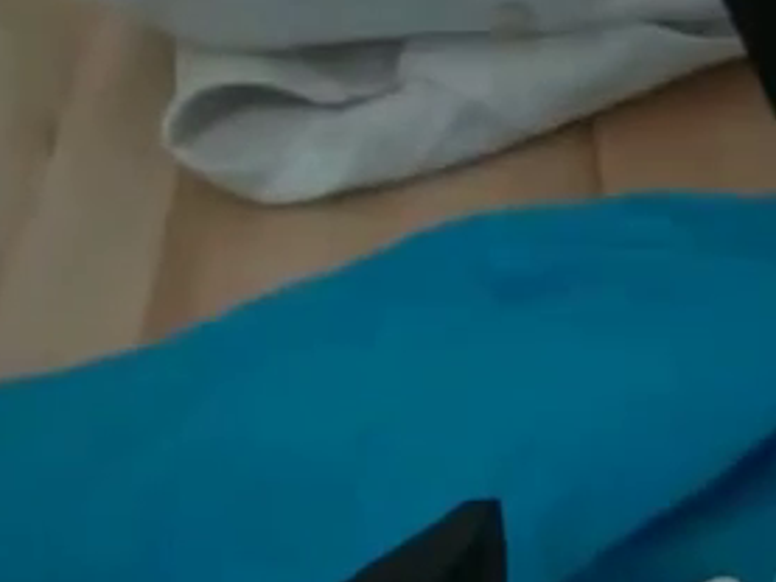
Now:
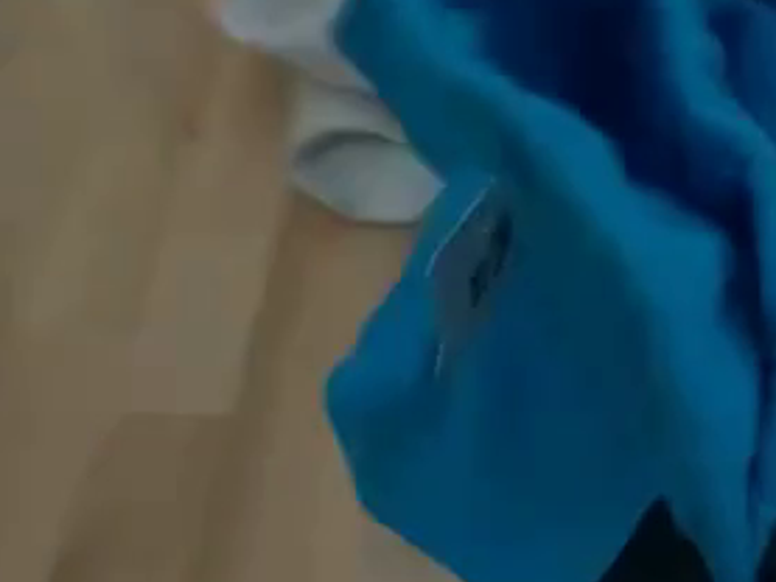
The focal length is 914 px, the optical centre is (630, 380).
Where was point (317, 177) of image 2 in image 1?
[209, 152]
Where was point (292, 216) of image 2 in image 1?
[180, 202]
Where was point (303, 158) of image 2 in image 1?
[187, 129]
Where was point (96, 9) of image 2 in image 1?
out of view
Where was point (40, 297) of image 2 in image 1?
out of view
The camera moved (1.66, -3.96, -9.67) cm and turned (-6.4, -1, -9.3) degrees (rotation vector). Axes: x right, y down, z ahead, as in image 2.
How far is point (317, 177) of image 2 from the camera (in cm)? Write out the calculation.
Same point in image 1: (209, 152)
Lens distortion: small
With the camera's turn undone = (209, 152) rotated by (6.4, 1, 9.3) degrees = (264, -24)
Disparity in y = -24 - 177 = -201 px
Pixels from centre = -24 - 380 = -404 px
Depth = (focal length * move down - pixels from centre * move ahead) / disparity = (914 * (-3.96) - (-404) * (-9.67)) / (-201) = (-3619.44 - 3906.68) / (-201) = -7526.12 / (-201) = 37.4 cm
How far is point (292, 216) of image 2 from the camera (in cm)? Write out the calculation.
Same point in image 1: (180, 202)
Lens distortion: small
With the camera's turn undone = (180, 202) rotated by (6.4, 1, 9.3) degrees = (229, 24)
Disparity in y = 24 - 216 = -192 px
Pixels from centre = 24 - 380 = -356 px
Depth = (focal length * move down - pixels from centre * move ahead) / disparity = (914 * (-3.96) - (-356) * (-9.67)) / (-192) = (-3619.44 - 3442.52) / (-192) = -7061.96 / (-192) = 36.8 cm
